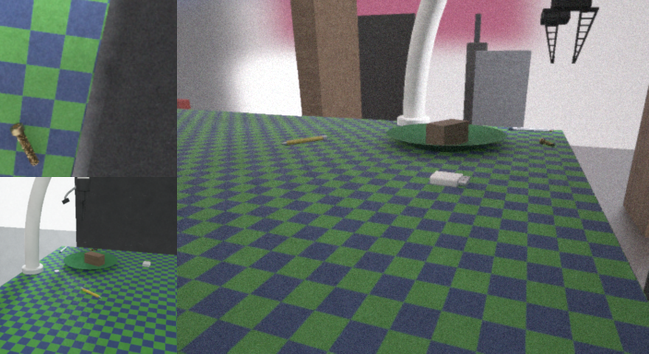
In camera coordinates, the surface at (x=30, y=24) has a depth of 24.0 cm.
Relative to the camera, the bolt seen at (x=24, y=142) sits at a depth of 26.2 cm.
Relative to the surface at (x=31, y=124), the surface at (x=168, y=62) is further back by 49.6 cm.
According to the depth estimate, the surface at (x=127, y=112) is 98.7 cm from the camera.
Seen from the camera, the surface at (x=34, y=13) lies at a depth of 23.8 cm.
